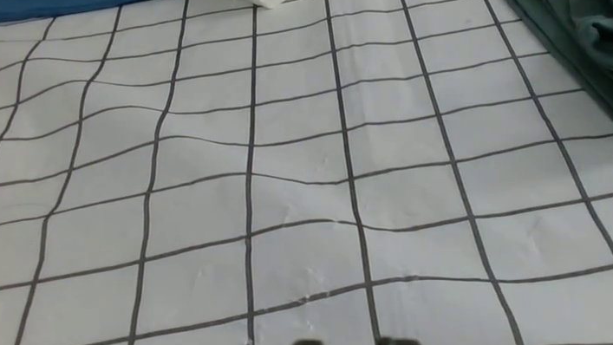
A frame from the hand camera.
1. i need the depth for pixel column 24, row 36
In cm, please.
52 centimeters.
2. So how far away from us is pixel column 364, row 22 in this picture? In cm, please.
46 centimeters.
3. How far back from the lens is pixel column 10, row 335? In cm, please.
31 centimeters.
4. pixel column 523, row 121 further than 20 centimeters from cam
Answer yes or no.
Yes.
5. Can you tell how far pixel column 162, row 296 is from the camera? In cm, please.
31 centimeters.
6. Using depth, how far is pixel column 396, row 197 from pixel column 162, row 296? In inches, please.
4 inches.
